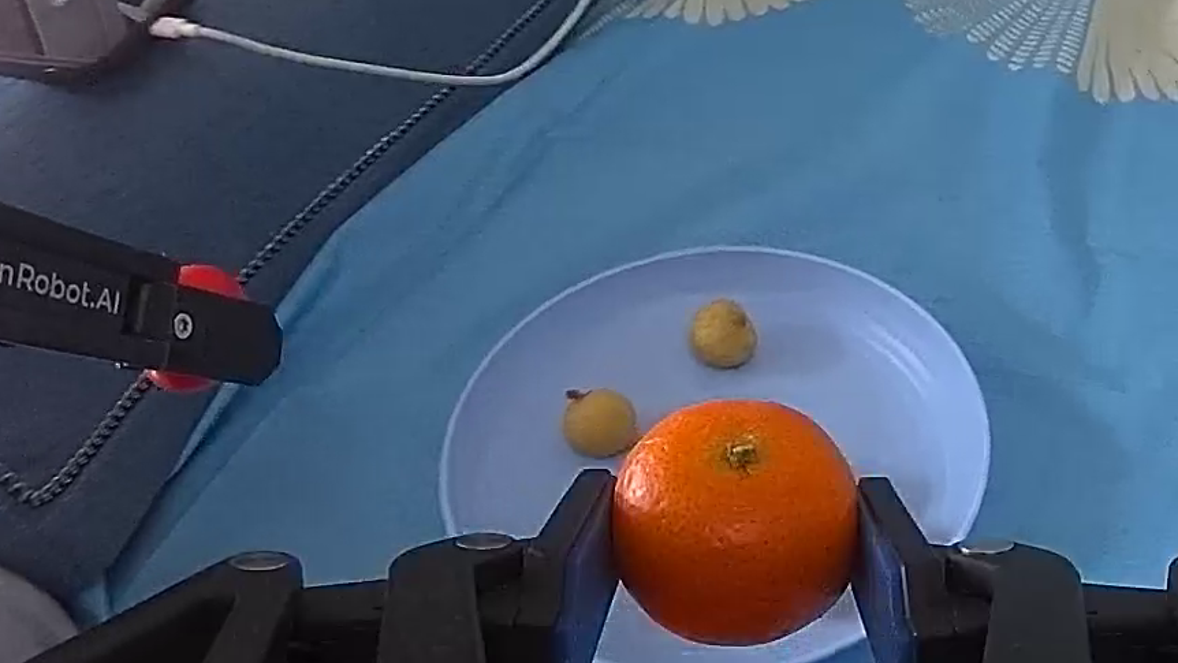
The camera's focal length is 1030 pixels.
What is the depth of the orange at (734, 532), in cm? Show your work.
Physical span ≈ 3.2 cm
Edges: (734, 401), (734, 644)
Span in the image = 644 - 401 = 243 px
Distance from the camera = focal length · physical span / span in the image = 1030 · 3.2 / 243 = 13.6 cm
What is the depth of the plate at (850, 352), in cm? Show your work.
Physical span ≈ 19.4 cm
Edges: (465, 388), (981, 397)
Span in the image = √((981 - 465)² + (397 - 388)²) = 516 px
Distance from the camera = focal length · physical span / span in the image = 1030 · 19.4 / 516 = 38.7 cm
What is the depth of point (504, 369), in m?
0.394
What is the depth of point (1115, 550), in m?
0.325
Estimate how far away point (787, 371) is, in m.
0.402
